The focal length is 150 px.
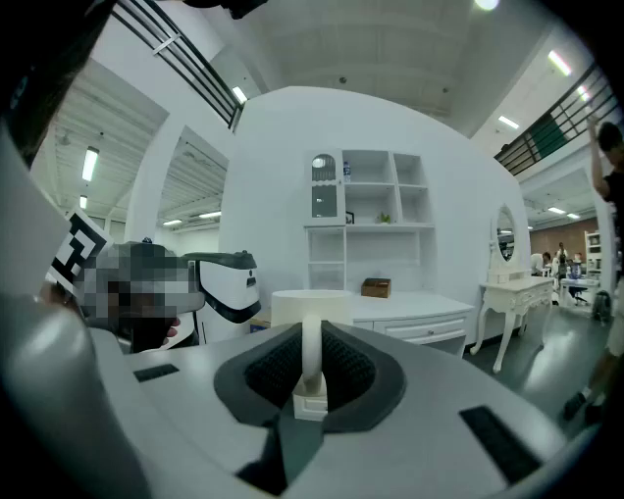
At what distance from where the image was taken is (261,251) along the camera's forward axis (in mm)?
1445

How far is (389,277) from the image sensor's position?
113.5 cm

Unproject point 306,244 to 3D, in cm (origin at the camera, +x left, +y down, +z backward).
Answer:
(3.8, -3.5, -104.8)

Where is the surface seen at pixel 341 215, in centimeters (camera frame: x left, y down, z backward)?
(-20.6, -23.7, -99.9)

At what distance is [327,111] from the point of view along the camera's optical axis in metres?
1.381

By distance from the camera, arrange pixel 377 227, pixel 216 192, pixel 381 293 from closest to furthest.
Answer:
pixel 381 293
pixel 377 227
pixel 216 192

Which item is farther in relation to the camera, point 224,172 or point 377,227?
point 224,172

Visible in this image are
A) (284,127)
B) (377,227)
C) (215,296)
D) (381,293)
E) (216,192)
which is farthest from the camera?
(216,192)

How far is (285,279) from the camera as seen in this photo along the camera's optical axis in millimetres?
1372

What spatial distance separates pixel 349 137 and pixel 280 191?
0.932 meters

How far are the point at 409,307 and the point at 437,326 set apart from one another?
0.180m

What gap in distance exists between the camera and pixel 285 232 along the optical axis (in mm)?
1402

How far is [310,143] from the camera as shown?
139.5 cm

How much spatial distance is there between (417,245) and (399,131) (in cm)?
124.6

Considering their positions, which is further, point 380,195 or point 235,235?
point 235,235

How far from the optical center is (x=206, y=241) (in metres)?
3.817

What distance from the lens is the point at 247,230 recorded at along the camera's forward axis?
149.9 cm

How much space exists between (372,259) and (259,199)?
1270 millimetres

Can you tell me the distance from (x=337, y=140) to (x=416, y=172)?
0.846 m

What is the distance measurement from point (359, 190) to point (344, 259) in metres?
0.571

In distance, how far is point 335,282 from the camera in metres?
1.239

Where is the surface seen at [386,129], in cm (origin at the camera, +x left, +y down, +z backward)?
(-79.9, -129.4, -124.7)

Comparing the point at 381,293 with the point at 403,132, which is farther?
the point at 403,132
